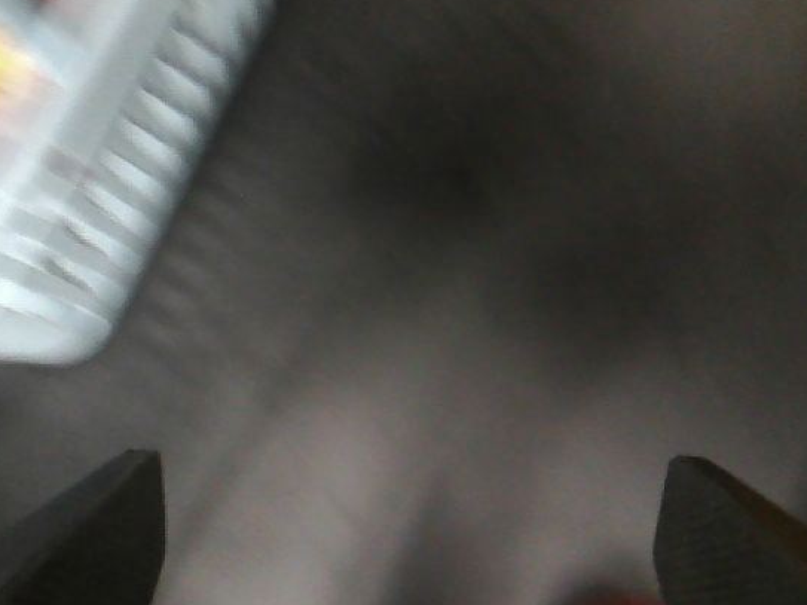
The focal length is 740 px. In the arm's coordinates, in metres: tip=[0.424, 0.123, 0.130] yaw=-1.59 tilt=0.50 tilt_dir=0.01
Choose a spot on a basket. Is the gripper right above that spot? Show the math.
Basket: pixel (48, 183)
Spot straight below the gripper: (414, 449)
Error right in the image ≈ -0.116 m
Error up in the image ≈ 0.085 m
Image right, in the arm's axes = (cos(yaw), sin(yaw)) = (cos(-1.59), sin(-1.59)) = (-0.019, -1.000)
Image up, in the arm's axes = (-sin(yaw), cos(yaw)) = (1.000, -0.019)
Move = error right * image right + error up * image up = -0.116 * (-0.019, -1.000) + 0.085 * (1.000, -0.019) = (0.087, 0.114) m
Goal = tip + move = (0.424, 0.123) + (0.087, 0.114) = (0.511, 0.237) m
Distance to move = sqrt(0.087^2 + 0.114^2) = 0.143 m
Lined up (within 0.02 m)? 0.143 >= 0.02, so no
